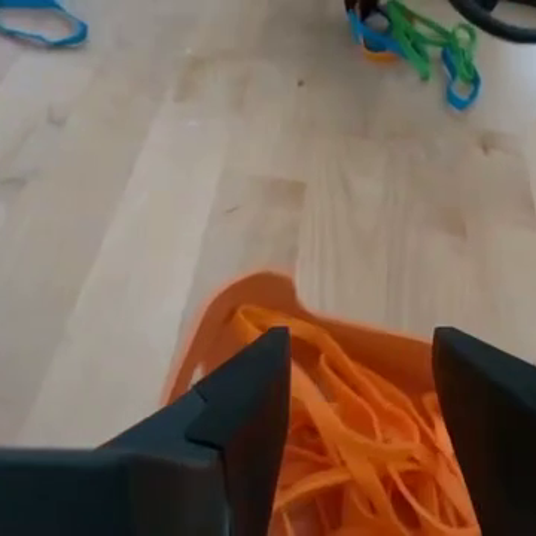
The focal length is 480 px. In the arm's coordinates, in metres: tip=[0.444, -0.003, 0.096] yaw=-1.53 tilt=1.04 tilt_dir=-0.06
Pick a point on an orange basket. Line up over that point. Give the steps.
Orange basket: at (390, 352)
Spot straight below the gripper: (323, 444)
Gap right in the image ≈ 0.029 m
Gap up in the image ≈ 0.040 m
Image right, in the arm's axes = (cos(yaw), sin(yaw)) = (cos(-1.53), sin(-1.53)) = (0.041, -0.999)
Image up, in the arm's axes = (-sin(yaw), cos(yaw)) = (0.999, 0.041)
Move = gap right · image right + gap up · image up = 0.029 · (0.041, -0.999) + 0.040 · (0.999, 0.041) = (0.041, -0.027) m
New position = tip + move = (0.444, -0.003) + (0.041, -0.027) = (0.485, -0.030) m
Distance to move = √(0.041² + (-0.027)²) = 0.049 m
Lined up already (within 0.02 m)? 0.049 ≥ 0.02, so no
